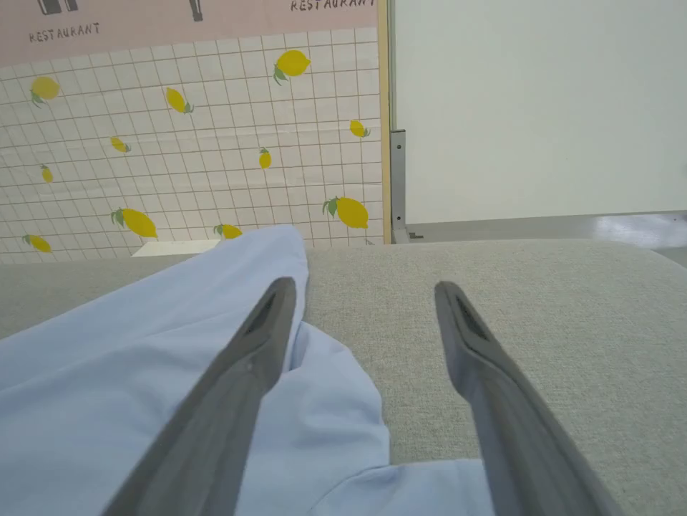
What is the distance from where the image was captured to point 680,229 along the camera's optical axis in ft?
3.52

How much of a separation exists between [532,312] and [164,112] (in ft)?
2.88

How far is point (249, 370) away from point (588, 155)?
3.883 feet

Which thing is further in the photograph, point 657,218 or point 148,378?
point 657,218

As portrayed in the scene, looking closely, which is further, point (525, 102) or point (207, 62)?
point (525, 102)

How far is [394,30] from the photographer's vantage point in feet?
2.76

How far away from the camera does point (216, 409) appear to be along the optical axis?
67 mm

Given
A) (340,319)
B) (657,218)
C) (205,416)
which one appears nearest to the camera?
(205,416)

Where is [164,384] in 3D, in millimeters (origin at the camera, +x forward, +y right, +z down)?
(228, -115, 82)

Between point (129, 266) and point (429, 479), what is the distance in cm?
40.4

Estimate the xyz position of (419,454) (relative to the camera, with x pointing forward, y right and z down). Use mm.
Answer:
(196, 43, 110)

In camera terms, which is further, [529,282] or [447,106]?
[447,106]

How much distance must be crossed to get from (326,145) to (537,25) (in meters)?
0.59

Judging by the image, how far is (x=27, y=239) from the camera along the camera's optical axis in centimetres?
103.7

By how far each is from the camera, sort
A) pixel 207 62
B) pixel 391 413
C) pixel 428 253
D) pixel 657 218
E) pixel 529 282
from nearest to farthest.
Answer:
1. pixel 391 413
2. pixel 529 282
3. pixel 428 253
4. pixel 207 62
5. pixel 657 218

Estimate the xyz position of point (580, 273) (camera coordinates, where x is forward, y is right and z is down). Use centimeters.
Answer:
(35.5, 24.5, 1.6)

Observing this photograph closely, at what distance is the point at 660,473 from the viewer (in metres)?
0.18

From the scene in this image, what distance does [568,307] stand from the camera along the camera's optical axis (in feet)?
1.01

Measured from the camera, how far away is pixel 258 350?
0.264 feet

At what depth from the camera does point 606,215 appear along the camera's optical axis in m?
1.05

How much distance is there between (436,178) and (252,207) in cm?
53.1

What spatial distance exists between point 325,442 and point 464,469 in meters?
0.08

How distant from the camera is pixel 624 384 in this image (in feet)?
0.77
